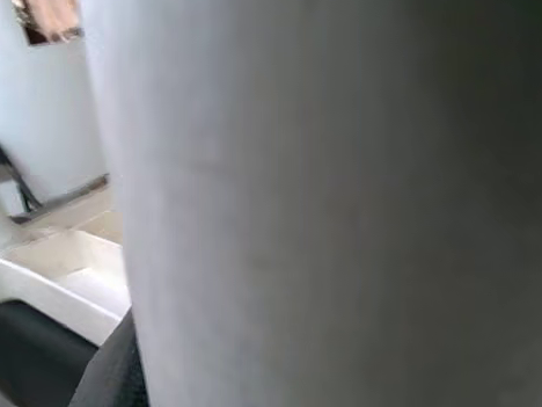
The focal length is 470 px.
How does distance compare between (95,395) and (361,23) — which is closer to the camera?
(361,23)

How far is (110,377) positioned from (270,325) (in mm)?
27

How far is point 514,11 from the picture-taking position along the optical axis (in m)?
0.040

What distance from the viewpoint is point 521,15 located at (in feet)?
0.132

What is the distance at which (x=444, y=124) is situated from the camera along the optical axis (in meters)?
0.043

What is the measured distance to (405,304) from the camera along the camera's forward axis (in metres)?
0.048

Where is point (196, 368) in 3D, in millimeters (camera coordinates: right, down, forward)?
(-9, 20, 56)

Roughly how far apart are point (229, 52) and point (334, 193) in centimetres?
1.6

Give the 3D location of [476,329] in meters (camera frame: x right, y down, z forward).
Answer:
(0.022, 0.013, 0.049)

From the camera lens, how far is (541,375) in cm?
5.5

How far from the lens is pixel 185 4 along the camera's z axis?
44mm

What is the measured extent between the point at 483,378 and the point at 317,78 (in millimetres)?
37

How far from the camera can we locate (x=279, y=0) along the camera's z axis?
0.042m

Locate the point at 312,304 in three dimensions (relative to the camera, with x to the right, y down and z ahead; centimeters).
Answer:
(0.4, 1.1, 4.9)

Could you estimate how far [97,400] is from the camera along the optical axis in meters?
0.060

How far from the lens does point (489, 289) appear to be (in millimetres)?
48

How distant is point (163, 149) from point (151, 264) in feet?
0.049

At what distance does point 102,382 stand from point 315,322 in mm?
33
